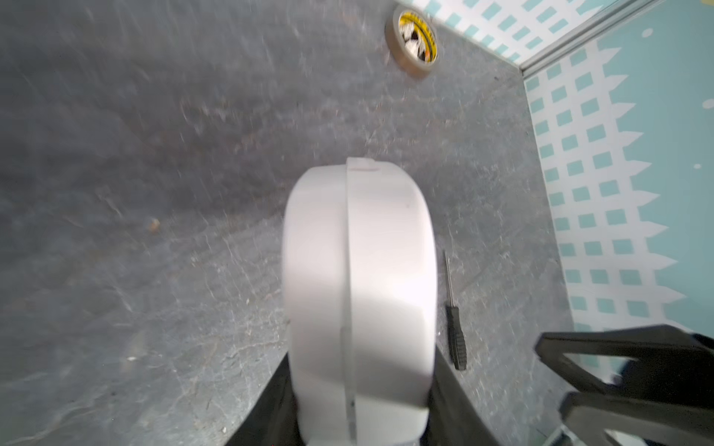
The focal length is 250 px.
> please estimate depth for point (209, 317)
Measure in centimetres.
20.3 centimetres
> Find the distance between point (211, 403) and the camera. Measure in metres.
0.195 metres
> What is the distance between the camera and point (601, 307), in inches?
22.2 inches
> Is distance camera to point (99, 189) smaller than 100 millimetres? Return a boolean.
False
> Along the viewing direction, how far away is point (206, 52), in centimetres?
23.5 centimetres
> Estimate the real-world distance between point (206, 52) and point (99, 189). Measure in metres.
0.145 metres
